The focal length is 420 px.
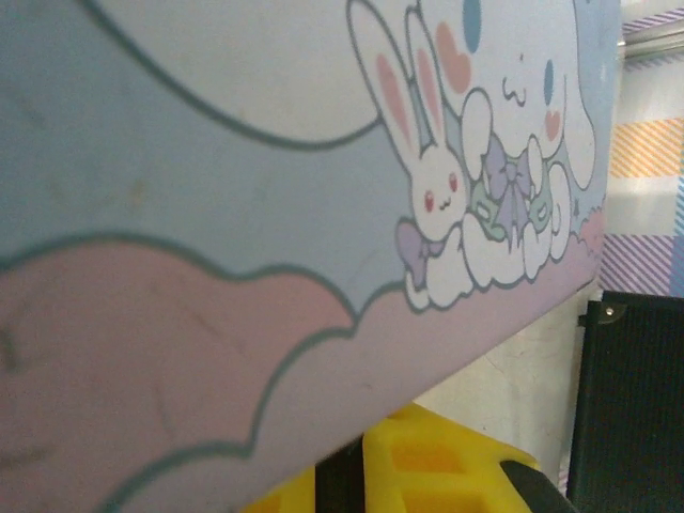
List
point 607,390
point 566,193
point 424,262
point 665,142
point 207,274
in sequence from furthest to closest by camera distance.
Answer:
point 665,142 > point 607,390 > point 566,193 > point 424,262 > point 207,274

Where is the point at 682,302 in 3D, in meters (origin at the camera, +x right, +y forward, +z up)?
(0.347, 0.416, -0.045)

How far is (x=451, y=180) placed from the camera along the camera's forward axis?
0.074 meters

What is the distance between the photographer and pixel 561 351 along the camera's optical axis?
0.423m

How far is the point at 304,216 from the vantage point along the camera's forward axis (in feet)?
0.184

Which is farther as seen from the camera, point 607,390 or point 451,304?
point 607,390

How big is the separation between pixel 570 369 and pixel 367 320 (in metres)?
0.483

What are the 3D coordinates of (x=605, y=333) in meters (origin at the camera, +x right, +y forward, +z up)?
(0.291, 0.449, -0.082)

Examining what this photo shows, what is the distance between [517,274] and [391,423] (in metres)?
0.045

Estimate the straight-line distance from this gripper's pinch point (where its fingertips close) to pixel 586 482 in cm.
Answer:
48.1

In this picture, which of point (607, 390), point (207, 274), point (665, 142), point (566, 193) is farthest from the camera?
point (665, 142)

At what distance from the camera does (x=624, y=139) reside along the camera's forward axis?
640 millimetres

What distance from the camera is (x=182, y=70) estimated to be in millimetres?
45

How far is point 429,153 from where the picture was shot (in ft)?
0.227

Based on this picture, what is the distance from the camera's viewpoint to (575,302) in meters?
0.460

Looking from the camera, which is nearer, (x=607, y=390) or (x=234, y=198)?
(x=234, y=198)

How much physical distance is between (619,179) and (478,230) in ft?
2.283

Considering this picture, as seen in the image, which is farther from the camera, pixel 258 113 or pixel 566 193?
pixel 566 193

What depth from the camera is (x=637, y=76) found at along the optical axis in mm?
645

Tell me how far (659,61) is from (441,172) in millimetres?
784

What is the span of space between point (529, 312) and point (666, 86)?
738 millimetres

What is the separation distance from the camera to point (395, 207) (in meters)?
0.066

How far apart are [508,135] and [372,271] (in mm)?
44

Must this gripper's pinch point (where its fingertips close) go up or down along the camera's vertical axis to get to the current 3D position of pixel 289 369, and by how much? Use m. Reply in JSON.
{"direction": "up", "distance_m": 0.021}

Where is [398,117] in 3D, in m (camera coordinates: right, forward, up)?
(0.009, 0.064, 0.022)

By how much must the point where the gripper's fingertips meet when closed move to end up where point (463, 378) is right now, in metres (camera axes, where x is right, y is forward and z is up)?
(0.072, 0.147, -0.034)

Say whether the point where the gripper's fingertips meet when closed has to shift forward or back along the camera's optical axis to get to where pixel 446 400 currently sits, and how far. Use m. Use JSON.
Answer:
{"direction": "forward", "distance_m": 0.132}
